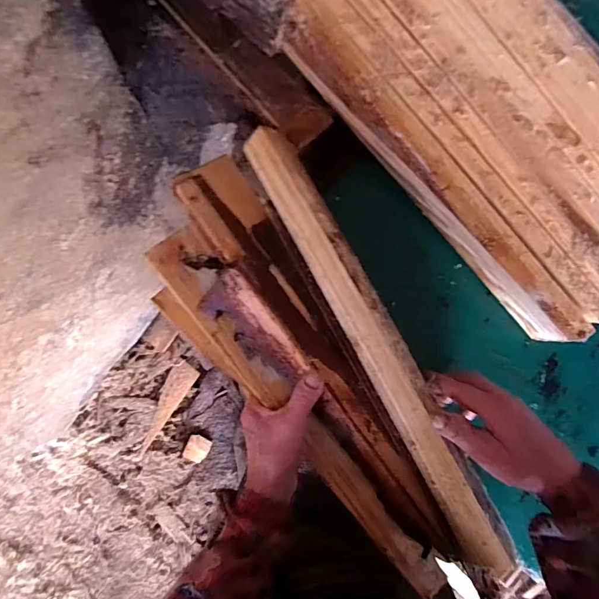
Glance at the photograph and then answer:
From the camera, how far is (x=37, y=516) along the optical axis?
123.7cm

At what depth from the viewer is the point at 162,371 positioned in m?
1.255

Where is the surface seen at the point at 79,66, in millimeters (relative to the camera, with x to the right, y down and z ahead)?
(-207, -213, 442)

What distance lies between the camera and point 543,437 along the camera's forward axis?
1.245 ft

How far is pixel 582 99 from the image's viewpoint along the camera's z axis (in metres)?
0.460

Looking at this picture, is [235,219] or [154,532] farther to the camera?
[154,532]

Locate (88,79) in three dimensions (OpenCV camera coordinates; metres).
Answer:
(-0.209, -0.212, 0.465)

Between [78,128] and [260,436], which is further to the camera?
[78,128]

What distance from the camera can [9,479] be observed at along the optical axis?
1.248 meters

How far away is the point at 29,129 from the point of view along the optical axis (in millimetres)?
433

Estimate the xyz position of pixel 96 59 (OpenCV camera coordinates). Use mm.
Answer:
(-195, -226, 455)

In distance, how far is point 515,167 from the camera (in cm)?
44.9

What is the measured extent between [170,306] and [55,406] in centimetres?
73.6

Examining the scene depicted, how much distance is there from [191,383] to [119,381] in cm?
19.7

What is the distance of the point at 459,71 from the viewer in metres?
0.446

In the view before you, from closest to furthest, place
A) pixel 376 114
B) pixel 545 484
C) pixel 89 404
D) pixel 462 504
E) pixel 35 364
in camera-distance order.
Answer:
pixel 545 484, pixel 462 504, pixel 376 114, pixel 35 364, pixel 89 404

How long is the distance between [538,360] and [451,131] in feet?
0.917

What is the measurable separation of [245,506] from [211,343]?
162 mm

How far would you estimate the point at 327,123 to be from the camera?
0.492m

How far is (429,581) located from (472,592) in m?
1.117

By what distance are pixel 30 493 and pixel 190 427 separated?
1.667ft

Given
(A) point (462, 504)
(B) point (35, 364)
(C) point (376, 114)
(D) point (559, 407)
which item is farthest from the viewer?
(B) point (35, 364)

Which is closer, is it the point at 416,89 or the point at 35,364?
the point at 416,89
